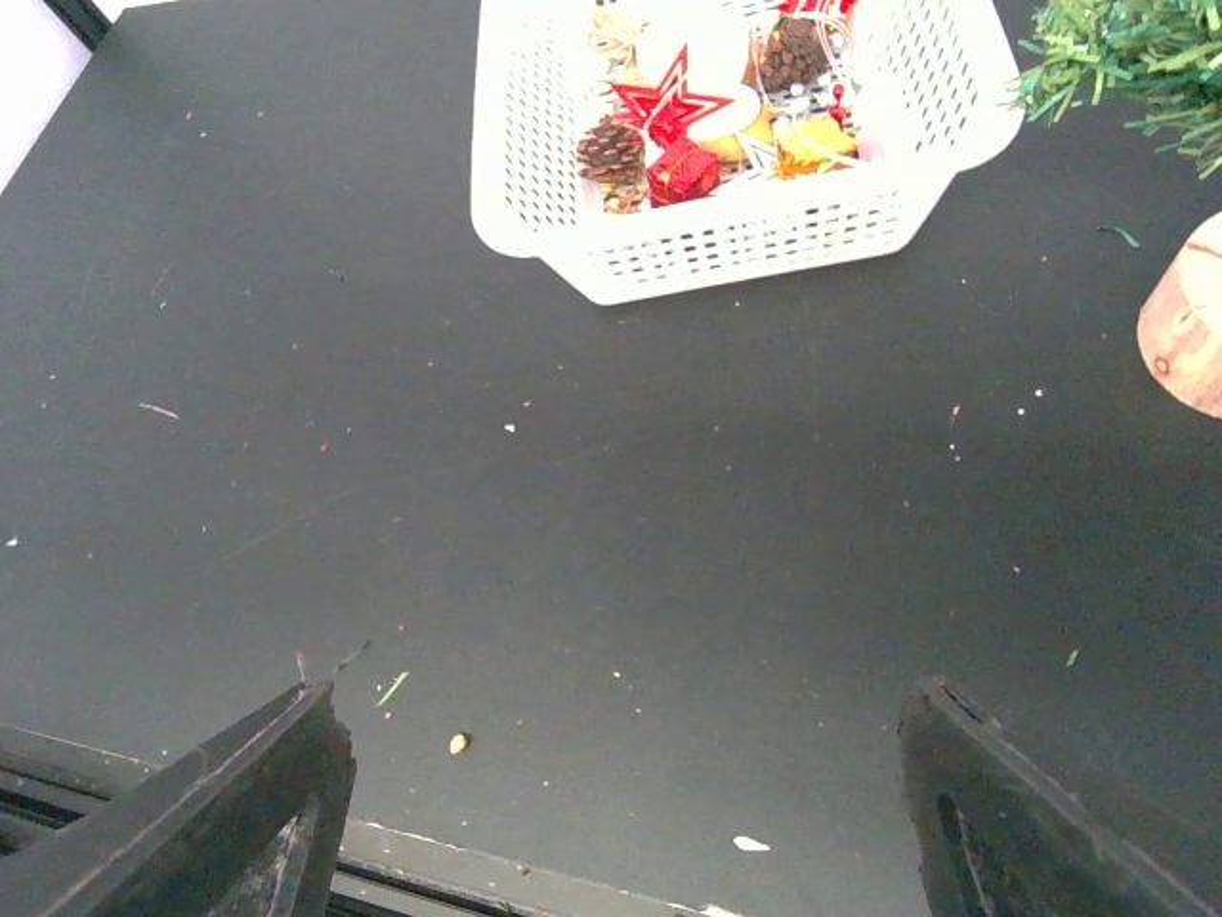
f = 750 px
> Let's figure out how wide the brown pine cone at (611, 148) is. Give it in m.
Something like 0.043 meters.
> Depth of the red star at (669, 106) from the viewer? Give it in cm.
Around 49.1 centimeters.
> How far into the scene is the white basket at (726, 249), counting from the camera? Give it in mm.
Around 397 millimeters.
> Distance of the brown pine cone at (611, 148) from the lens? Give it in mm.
Estimated at 481 millimeters.
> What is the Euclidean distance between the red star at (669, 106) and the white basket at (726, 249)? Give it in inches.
That's roughly 6.1 inches.
